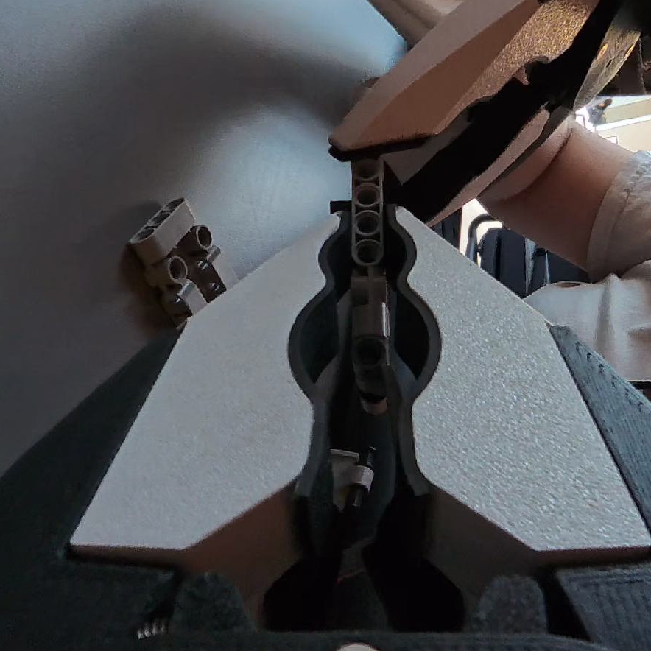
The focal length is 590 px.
The distance between the lens and the surface at <98, 588> is seven centimetres.
Behind the surface at <419, 356>, at a greater camera distance, sits the surface at <209, 35>, by nine centimetres.
Measured from the camera, the surface at <11, 337> is thirteen centimetres away.
Of the surface at <591, 290> and the surface at <184, 454>, nearest the camera position is the surface at <184, 454>.
